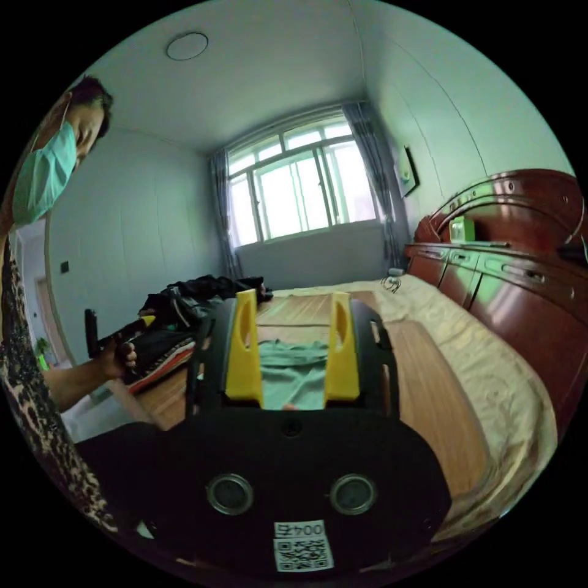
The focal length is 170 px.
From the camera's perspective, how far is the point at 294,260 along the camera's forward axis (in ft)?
8.189

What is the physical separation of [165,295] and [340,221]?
2277mm

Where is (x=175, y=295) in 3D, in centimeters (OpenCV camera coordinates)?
(-92.0, -2.6, 111.3)

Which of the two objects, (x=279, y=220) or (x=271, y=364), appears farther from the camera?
(x=279, y=220)

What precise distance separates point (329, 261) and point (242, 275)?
155.7 centimetres

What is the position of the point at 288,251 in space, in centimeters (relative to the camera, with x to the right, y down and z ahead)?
(-11.9, -71.5, 251.0)

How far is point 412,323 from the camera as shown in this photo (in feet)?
2.287

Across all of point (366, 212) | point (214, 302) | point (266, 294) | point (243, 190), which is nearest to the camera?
point (214, 302)

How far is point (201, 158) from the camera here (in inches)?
89.97

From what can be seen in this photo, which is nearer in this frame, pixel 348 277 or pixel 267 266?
pixel 348 277

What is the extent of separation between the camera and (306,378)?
51.2 cm

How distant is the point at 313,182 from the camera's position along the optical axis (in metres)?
2.207

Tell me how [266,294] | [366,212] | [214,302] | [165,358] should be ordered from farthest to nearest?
[366,212], [266,294], [214,302], [165,358]

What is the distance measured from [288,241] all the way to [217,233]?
1406 millimetres

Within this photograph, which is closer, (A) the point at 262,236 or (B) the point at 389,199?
(B) the point at 389,199

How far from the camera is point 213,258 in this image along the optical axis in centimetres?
276.4

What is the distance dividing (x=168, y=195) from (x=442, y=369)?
3.319 m

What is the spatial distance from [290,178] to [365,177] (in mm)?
1143

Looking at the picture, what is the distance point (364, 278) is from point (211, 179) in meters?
3.211

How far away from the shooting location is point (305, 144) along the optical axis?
77.98 inches

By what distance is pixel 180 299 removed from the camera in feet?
3.574

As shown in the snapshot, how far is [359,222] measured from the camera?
2072 millimetres

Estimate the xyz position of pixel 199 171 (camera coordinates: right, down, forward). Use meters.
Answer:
(-1.763, -2.321, 2.300)
